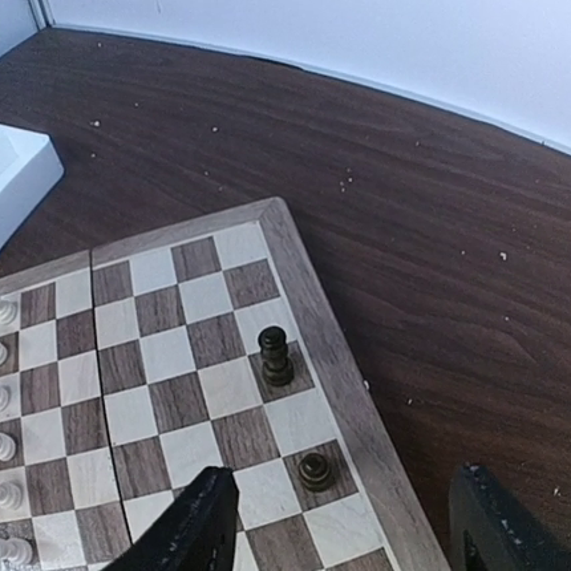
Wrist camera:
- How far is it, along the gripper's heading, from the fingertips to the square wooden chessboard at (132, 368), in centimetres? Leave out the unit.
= 12.4
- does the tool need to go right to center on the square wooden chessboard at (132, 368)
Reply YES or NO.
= NO
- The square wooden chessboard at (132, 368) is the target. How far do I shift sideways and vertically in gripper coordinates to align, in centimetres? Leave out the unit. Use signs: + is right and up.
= (-12.0, -7.0)
